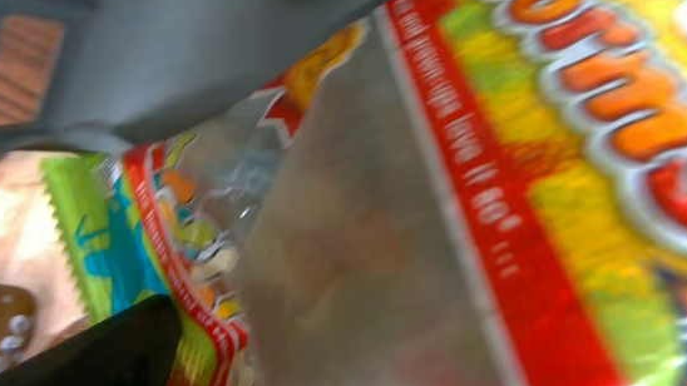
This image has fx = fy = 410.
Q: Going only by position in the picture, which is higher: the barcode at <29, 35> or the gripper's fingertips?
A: In the picture, the barcode at <29, 35> appears higher than the gripper's fingertips.
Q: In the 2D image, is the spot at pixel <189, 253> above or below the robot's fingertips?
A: The spot at pixel <189, 253> appears above the robot's fingertips in the 2D image.
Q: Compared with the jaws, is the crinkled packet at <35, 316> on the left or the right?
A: left
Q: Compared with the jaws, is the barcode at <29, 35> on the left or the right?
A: left
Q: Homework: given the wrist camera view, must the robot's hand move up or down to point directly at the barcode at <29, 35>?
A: Camera frame says up.
